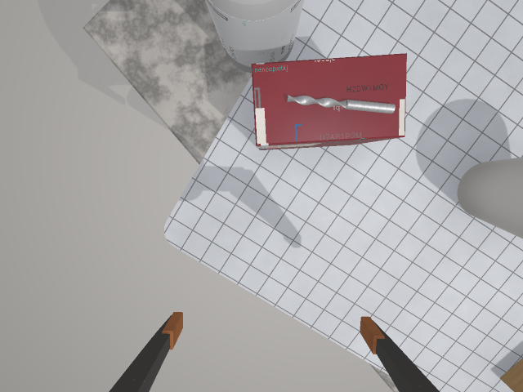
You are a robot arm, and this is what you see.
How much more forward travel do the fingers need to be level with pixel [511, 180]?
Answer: 1.9 centimeters
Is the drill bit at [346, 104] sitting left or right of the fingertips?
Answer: right
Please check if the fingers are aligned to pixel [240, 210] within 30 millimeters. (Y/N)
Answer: N
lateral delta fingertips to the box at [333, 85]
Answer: right: 3.1 centimeters
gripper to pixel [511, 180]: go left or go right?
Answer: right
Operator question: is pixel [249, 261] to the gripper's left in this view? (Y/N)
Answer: Y
